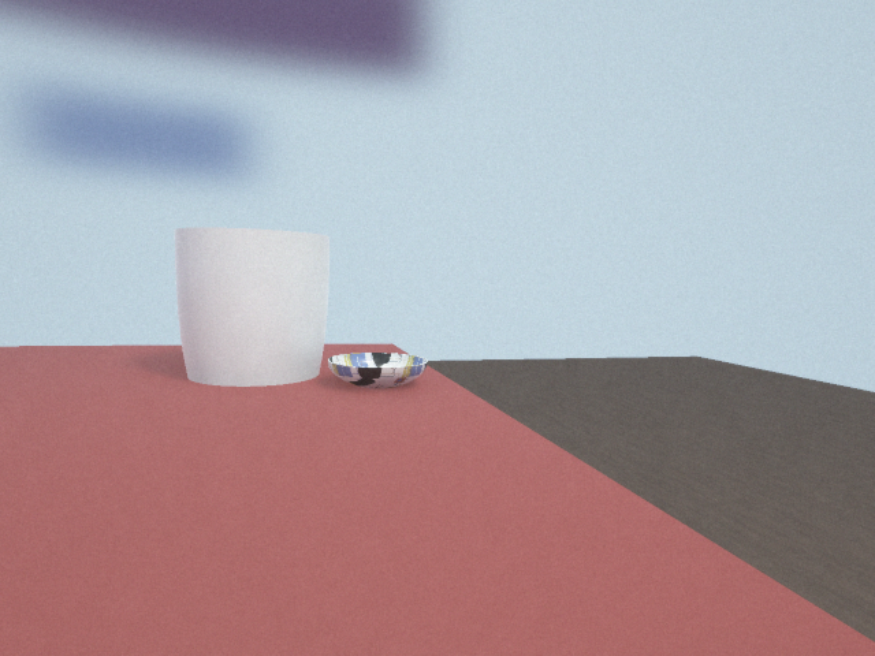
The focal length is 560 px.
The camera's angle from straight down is 85 degrees.
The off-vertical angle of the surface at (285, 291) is 2 degrees.
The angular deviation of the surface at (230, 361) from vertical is 8 degrees.
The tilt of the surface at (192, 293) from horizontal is 88 degrees.
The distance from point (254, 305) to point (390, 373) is 13 centimetres.
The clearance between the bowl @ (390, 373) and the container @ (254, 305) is 2 centimetres.
